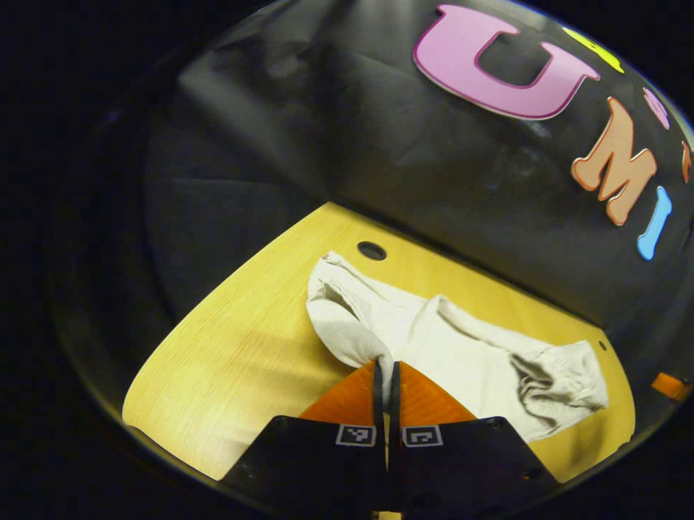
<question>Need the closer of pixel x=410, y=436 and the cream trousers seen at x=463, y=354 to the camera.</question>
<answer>Pixel x=410, y=436</answer>
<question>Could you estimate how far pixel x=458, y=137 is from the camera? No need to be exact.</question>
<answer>30 cm</answer>
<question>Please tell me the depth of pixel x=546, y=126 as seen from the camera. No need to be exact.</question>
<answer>21 cm</answer>
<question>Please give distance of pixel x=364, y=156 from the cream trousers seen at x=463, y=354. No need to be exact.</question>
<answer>39 cm</answer>
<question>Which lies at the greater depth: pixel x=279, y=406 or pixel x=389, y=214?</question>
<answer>Pixel x=389, y=214</answer>
